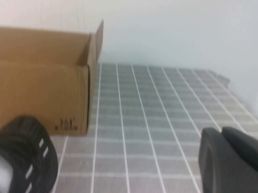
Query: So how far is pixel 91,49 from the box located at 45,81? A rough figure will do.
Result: 12 centimetres
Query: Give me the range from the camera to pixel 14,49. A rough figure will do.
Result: 54 centimetres
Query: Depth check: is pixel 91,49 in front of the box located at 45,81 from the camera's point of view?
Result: No
